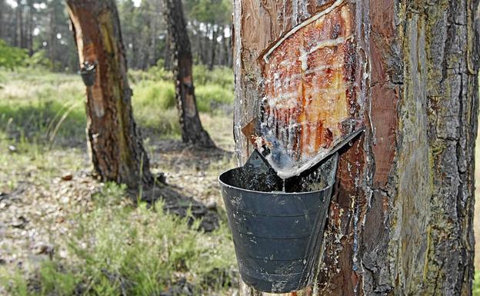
Prompt: Longest side of the bucket rim @ x=271, y=192 — how long (cm)? A rough figure will do. Format: JSON
Response: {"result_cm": 15}

